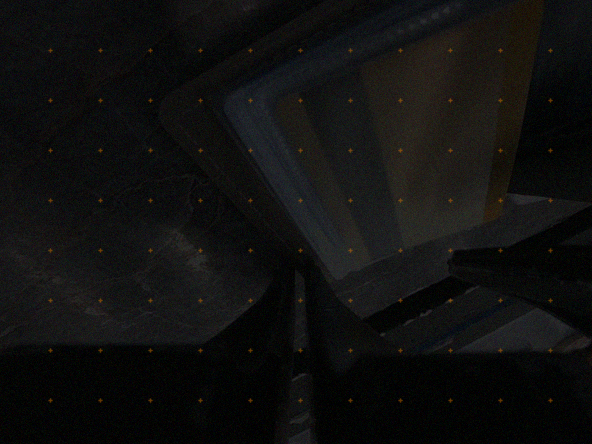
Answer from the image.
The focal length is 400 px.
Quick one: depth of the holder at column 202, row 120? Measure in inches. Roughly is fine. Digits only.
3
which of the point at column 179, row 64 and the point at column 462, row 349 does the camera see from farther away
point at column 462, row 349
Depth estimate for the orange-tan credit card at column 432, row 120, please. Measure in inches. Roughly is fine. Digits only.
4
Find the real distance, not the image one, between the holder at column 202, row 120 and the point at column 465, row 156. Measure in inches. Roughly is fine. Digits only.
3
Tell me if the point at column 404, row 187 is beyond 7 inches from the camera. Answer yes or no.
no
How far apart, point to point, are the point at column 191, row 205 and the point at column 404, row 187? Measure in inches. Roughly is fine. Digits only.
2
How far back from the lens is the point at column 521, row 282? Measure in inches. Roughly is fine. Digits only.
4
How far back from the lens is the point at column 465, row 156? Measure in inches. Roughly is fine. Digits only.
4
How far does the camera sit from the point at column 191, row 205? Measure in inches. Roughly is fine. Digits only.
4
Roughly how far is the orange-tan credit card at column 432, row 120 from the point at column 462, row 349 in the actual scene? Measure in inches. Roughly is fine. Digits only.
12
